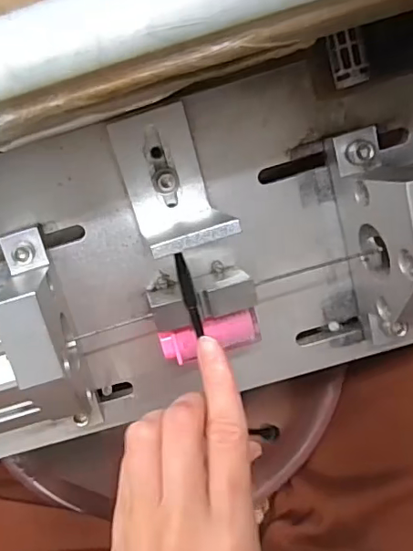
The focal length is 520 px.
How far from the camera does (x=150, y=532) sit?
0.689 ft

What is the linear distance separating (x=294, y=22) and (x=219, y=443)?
0.160 meters

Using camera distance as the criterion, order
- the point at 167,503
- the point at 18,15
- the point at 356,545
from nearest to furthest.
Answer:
1. the point at 18,15
2. the point at 167,503
3. the point at 356,545

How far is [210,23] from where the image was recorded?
0.168m

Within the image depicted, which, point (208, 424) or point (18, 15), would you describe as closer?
point (18, 15)

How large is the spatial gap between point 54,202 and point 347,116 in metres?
0.151

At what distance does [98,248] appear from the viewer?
0.264 metres

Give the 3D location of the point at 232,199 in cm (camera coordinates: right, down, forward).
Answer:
(1.1, -3.9, 27.1)

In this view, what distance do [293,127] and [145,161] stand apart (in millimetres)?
75

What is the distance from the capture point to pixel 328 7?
0.584ft

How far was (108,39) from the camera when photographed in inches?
6.40

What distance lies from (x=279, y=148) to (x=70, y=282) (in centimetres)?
12.5

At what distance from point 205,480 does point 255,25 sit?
0.171 metres

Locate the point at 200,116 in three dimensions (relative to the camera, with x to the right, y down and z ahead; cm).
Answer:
(-0.5, -7.8, 25.8)

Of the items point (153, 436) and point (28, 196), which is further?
point (28, 196)

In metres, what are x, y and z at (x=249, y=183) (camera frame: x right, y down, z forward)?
(0.019, -0.046, 0.271)

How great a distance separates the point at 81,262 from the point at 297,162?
12.0 cm

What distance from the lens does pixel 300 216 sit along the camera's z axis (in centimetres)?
28.1

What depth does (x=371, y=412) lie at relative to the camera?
469mm

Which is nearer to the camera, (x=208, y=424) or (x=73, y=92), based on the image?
(x=73, y=92)

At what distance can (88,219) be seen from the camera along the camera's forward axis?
260 mm

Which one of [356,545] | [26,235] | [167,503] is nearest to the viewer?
[167,503]

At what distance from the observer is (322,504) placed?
1.488ft
